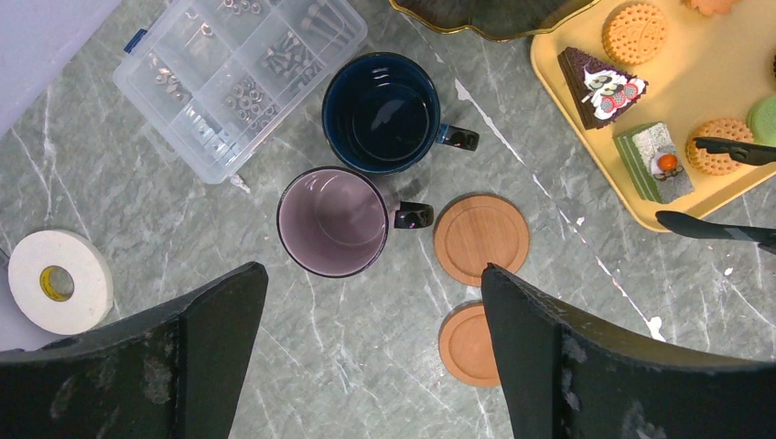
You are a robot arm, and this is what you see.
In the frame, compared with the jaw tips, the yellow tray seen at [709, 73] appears higher.
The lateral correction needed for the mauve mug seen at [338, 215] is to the left.
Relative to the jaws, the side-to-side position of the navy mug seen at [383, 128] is 0.1 centimeters to the right.
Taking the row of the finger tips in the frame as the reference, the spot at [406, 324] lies below it.
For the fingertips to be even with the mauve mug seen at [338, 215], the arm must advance 17.1 centimeters.
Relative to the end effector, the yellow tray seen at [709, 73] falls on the right.
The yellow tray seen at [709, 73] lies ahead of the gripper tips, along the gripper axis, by 23.2 centimeters.
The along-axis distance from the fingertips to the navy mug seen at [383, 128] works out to 22.4 centimeters.
